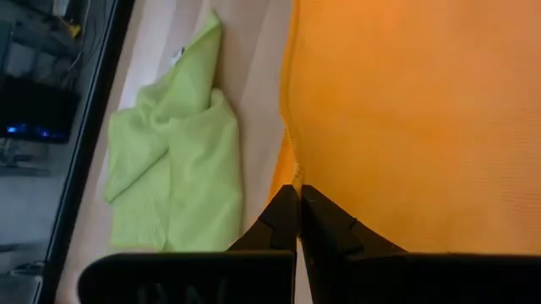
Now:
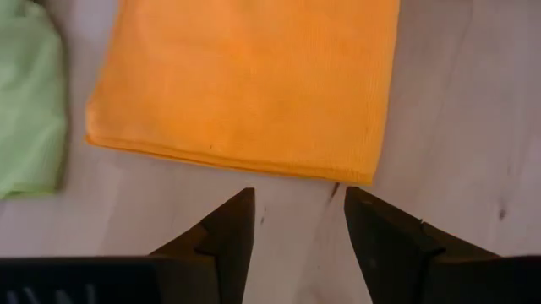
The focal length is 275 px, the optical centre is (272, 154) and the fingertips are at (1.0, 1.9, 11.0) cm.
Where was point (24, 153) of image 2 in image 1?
[210, 222]
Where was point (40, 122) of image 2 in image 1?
[222, 196]
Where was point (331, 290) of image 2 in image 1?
out of view
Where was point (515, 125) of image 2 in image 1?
out of view
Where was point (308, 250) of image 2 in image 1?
out of view
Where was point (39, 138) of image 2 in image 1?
[221, 211]
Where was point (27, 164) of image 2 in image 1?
[212, 233]
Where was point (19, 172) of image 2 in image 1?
[205, 237]
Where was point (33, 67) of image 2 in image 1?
[217, 147]
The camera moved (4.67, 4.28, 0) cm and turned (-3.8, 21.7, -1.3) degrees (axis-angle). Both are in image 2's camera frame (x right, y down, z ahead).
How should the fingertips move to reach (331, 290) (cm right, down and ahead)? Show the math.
In image 1: out of view, so can't triangulate
Depth ≈ 16.1 cm
Right of the camera = (x − centre x) × depth / focal length = (331 − 272) × 16.1 / 275 = 3.5 cm
Down from the camera = (y − centre y) × depth / focal length = (290 − 154) × 16.1 / 275 = 8.0 cm
From the fingertips = (right, down, depth) − fingertips = (3.5, 8.0, 16.1) − (1.0, 1.9, 11.0) = (2.5, 6.1, 5.1) cm
Between the fingers? no
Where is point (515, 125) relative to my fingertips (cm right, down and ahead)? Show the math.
In image 1: out of view, so can't triangulate
Depth ≈ 14.9 cm
Right of the camera = (x − centre x) × depth / focal length = (515 − 272) × 14.9 / 275 = 13.2 cm
Down from the camera = (y − centre y) × depth / focal length = (125 − 154) × 14.9 / 275 = -1.6 cm
From the fingertips = (right, down, depth) − fingertips = (13.2, -1.6, 14.9) − (1.0, 1.9, 11.0) = (12.2, -3.5, 3.9) cm
Between the fingers? no
